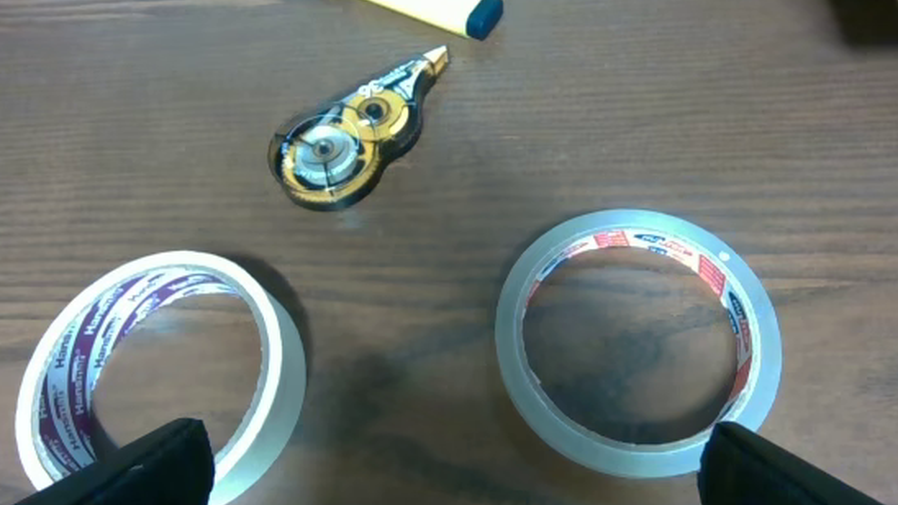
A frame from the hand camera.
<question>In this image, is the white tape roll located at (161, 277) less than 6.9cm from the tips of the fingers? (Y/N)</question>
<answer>N</answer>
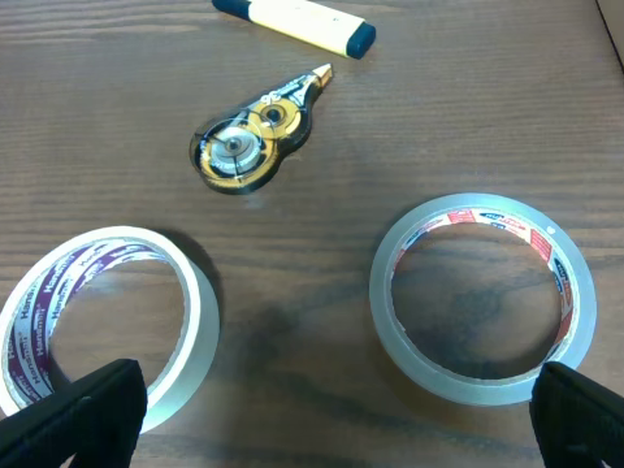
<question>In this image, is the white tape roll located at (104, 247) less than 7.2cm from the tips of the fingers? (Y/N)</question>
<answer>N</answer>
